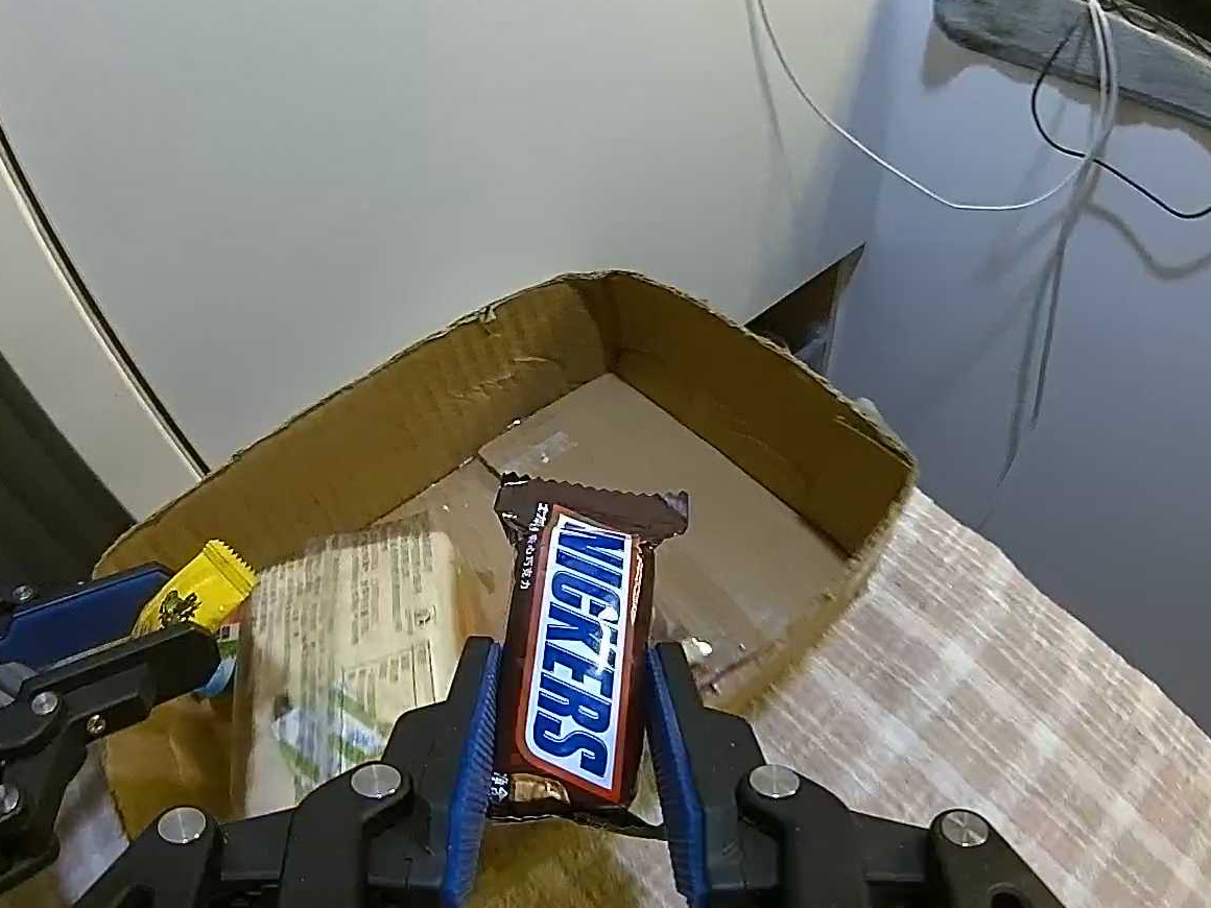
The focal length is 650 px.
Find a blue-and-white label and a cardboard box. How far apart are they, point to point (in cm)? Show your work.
Blue-and-white label: pixel (575, 701), depth ≈ 10.2 cm
Cardboard box: pixel (611, 381), depth ≈ 29.3 cm
Difference in the image plane ≈ 8.9 cm
Depth difference = 29.3 - 10.2 = 19.1 cm
Total distance = sqrt(difference in the image plane^2 + depth difference^2) = sqrt(8.9^2 + 19.1^2) = 21.1 cm
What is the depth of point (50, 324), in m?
0.176
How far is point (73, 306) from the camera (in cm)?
18.0
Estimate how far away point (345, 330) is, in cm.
28.1
